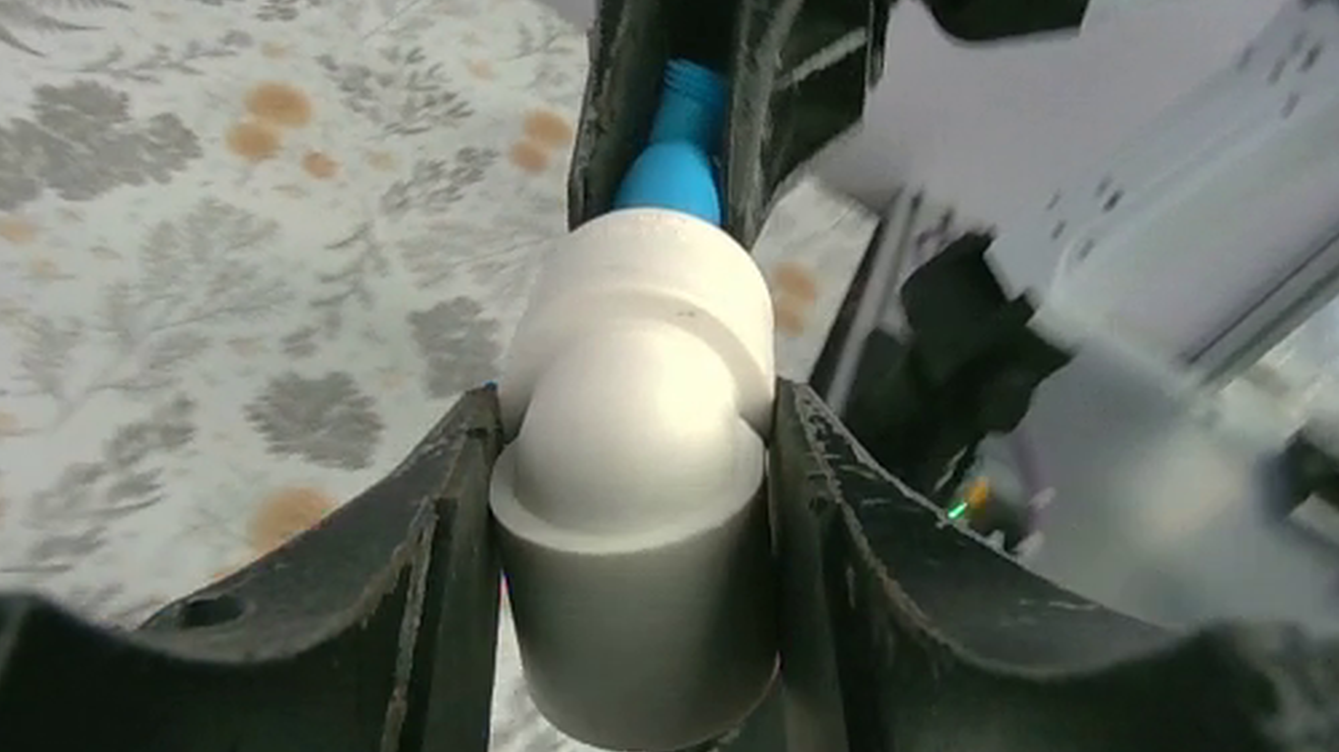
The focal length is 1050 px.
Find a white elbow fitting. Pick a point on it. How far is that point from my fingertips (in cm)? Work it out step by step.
Where the fingertips would meet: pixel (644, 414), depth ~ 14.9 cm
White elbow fitting: pixel (627, 499), depth ~ 11.5 cm
Forward = object depth - fingertip depth = 11.5 - 14.9 = -3.4 cm
Right of the fingertips ~ -0.1 cm
Down from the fingertips ~ 0.5 cm
Total distance = sqrt(forward**2 + right**2 + down**2) = sqrt((-3.4)**2 + (-0.1)**2 + 0.5**2) = 3.4 cm
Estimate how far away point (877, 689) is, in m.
0.089
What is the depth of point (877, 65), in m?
0.273
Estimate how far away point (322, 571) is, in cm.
8.5
